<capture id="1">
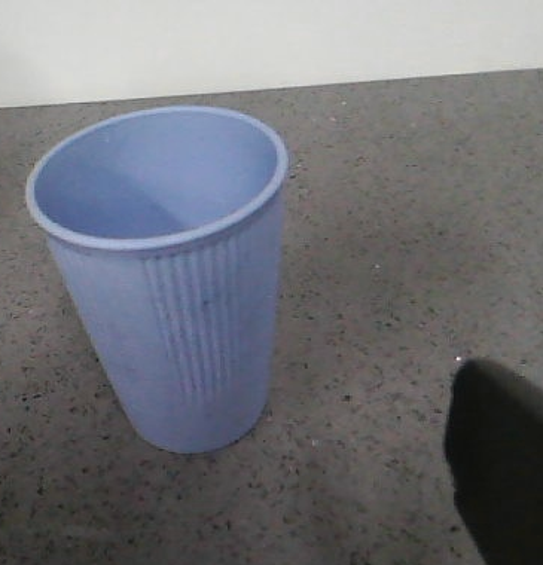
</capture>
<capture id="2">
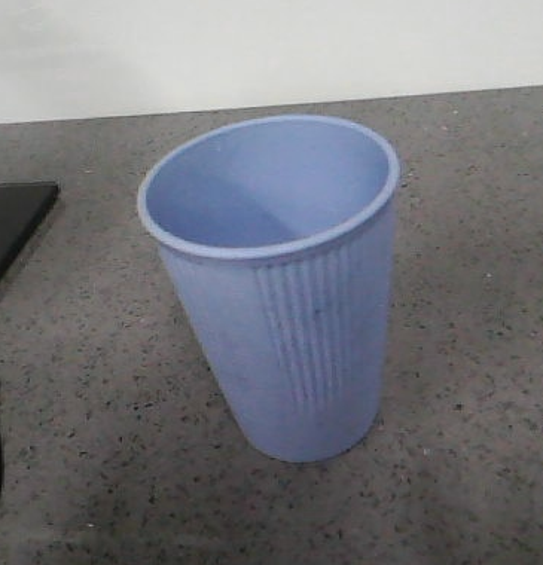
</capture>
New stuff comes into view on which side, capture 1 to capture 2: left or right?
left

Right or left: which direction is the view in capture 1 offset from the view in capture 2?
right

